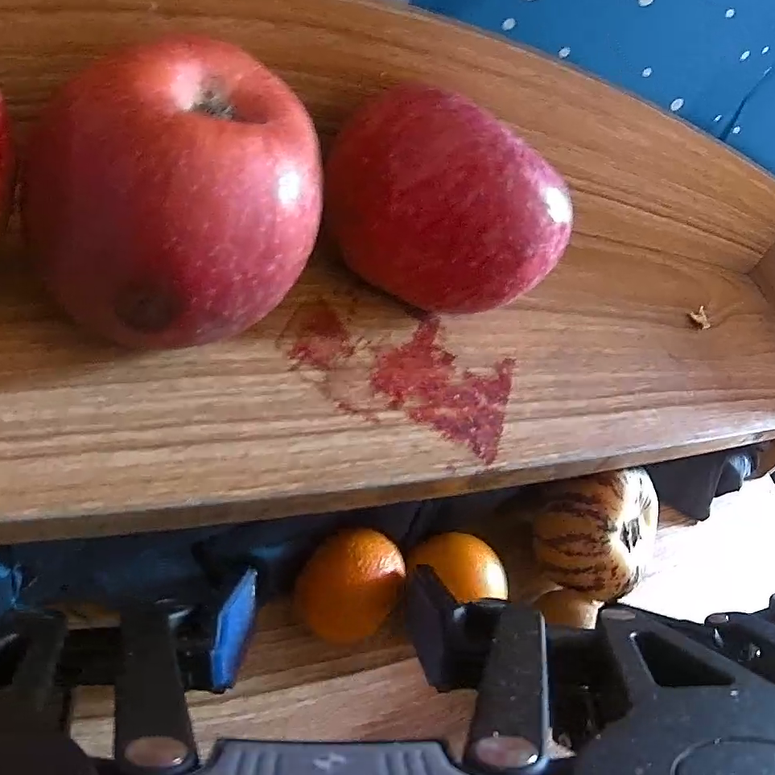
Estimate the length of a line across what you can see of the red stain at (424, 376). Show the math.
True size: about 6.2 cm
Edge pixels: (286, 326), (505, 406)
Size in pixels = sqrt((505 - 286)^2 + (406 - 326)^2) = 233 px
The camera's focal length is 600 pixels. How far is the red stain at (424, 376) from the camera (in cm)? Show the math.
Depth = focal length * true size / size in pixels = 600 * 6.2 / 233 = 16.0 cm
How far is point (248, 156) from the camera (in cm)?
10.0
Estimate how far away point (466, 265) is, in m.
0.14
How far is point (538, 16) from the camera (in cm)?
15.0
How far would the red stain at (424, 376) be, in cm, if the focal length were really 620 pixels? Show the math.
Depth = focal length * true size / size in pixels = 620 * 6.2 / 233 = 16.5 cm
